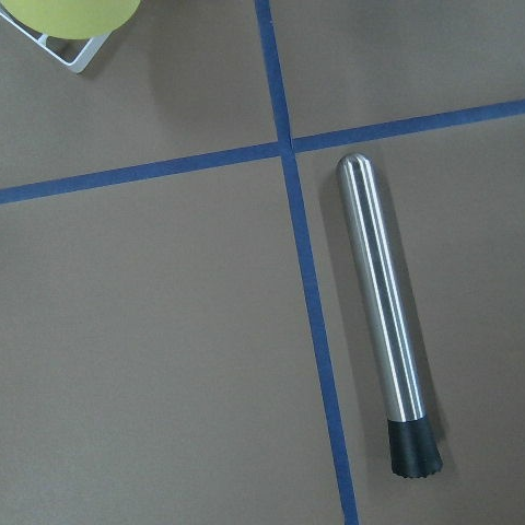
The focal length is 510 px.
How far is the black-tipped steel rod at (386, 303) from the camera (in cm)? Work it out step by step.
True size ~ 20.9 cm
Edges: (359, 154), (419, 476)
Apparent size = sqrt((419 - 359)**2 + (476 - 154)**2) = 328 px
Depth = focal length * true size / apparent size = 510 * 20.9 / 328 = 32.5 cm
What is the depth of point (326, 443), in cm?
34.4
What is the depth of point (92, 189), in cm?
34.1
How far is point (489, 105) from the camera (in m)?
0.342
